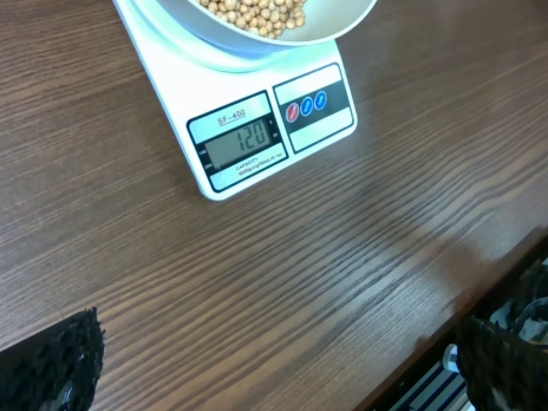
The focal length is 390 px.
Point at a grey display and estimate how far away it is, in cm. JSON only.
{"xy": [247, 139], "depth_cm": 28.2}
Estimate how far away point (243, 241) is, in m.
0.30
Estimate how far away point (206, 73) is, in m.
0.26
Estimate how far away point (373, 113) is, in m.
0.36
